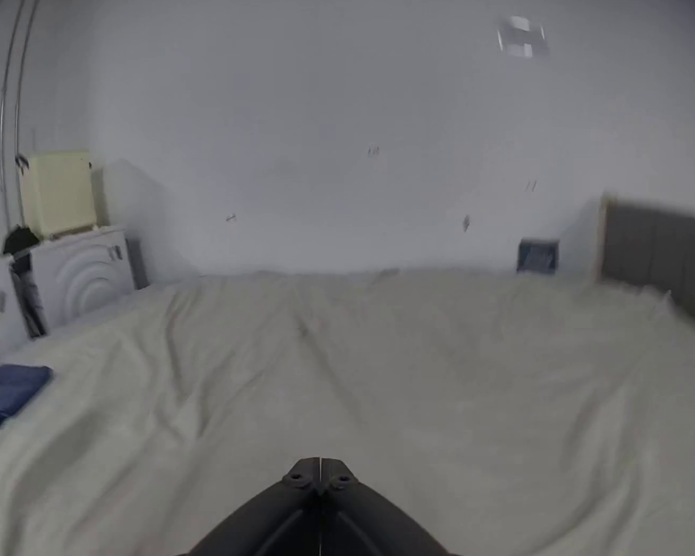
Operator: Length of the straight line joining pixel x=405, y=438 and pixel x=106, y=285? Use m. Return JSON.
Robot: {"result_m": 1.454}
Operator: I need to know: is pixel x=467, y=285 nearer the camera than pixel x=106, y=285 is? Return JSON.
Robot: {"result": true}
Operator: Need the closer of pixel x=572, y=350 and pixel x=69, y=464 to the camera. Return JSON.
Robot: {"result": "pixel x=69, y=464"}
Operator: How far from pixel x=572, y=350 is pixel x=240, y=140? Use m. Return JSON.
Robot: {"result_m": 1.355}
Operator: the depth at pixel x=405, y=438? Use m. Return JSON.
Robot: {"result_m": 0.334}
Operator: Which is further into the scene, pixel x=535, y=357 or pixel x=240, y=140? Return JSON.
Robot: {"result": "pixel x=240, y=140"}
